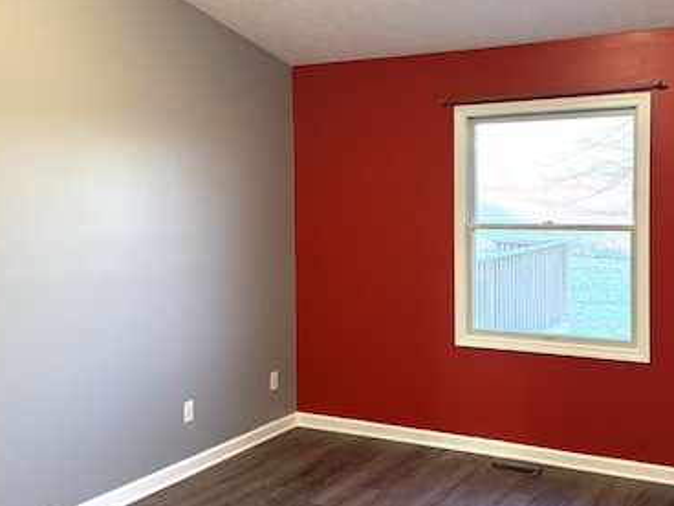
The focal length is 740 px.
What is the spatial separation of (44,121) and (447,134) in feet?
7.29

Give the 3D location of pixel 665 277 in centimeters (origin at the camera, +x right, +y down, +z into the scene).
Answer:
(173, 13, 381)

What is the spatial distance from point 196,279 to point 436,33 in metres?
1.94

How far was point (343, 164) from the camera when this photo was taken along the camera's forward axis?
4.83 metres

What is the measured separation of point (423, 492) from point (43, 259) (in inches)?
86.0

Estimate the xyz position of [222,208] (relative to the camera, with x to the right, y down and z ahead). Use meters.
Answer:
(-0.66, -0.27, 4.41)

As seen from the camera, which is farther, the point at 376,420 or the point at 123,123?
the point at 376,420

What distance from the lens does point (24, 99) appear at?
3330 mm

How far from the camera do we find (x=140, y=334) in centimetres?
391

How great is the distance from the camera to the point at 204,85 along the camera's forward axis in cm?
423

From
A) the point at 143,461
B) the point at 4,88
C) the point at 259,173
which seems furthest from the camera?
the point at 259,173

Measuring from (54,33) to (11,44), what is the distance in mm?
230

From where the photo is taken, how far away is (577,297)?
4.12 meters

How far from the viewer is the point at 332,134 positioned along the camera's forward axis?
4854 millimetres

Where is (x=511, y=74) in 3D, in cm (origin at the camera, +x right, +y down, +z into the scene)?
(101, -103, 419)

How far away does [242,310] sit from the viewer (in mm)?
4592

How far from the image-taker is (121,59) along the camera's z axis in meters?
3.75

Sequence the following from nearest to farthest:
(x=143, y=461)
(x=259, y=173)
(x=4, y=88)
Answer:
(x=4, y=88) → (x=143, y=461) → (x=259, y=173)

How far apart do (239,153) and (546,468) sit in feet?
8.37

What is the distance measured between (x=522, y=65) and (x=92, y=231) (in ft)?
8.13

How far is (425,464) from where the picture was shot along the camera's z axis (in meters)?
4.27

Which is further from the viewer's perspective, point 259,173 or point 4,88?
point 259,173

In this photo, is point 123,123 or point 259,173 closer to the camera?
point 123,123
